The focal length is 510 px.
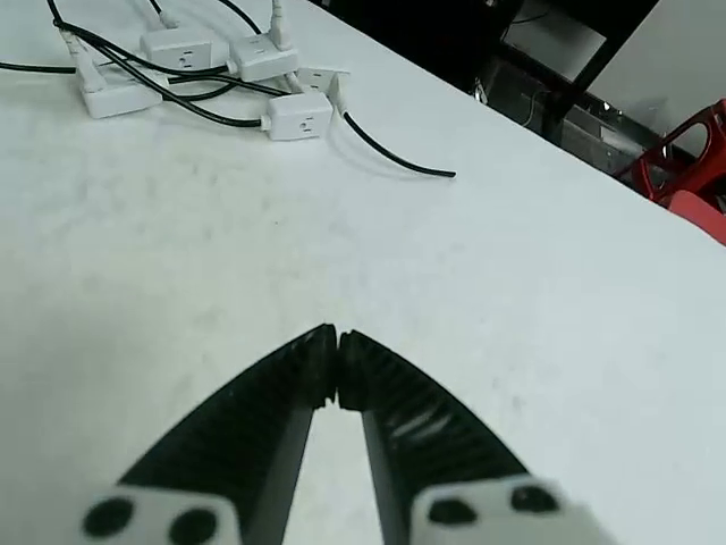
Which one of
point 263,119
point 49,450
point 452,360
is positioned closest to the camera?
point 49,450

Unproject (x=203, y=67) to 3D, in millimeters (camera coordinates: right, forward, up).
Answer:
(-134, 403, 161)

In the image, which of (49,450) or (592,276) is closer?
(49,450)

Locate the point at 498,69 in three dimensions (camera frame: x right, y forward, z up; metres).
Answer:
(0.483, 1.988, 0.786)

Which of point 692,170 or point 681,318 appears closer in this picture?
point 681,318

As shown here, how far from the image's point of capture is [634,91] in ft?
6.865

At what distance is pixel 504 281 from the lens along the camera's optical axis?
394mm

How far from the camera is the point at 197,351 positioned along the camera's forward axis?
282 mm

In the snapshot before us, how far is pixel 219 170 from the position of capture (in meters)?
0.356

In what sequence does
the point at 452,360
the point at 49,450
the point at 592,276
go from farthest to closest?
the point at 592,276 > the point at 452,360 > the point at 49,450

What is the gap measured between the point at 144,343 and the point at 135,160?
131mm

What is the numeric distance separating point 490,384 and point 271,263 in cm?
16.3

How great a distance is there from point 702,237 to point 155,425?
0.530 meters

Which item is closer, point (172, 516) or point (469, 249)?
point (172, 516)

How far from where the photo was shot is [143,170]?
334 mm

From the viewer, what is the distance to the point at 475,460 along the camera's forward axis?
0.088 meters

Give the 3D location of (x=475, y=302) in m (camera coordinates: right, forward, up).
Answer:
(0.074, 0.372, -0.022)

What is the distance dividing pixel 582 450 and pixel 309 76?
1.140 ft

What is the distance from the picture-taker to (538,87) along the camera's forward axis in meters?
2.017

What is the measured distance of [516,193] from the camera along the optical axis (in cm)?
45.9

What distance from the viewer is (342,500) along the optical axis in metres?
0.265

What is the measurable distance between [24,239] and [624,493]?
38.8 centimetres

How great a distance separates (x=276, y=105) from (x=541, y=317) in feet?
0.828
